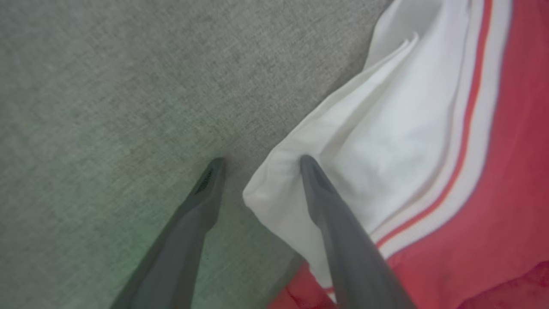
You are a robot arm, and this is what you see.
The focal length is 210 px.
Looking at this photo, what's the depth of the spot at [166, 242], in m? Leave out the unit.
0.062
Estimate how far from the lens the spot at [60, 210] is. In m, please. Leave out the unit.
0.076
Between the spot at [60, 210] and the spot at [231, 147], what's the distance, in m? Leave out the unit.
0.069
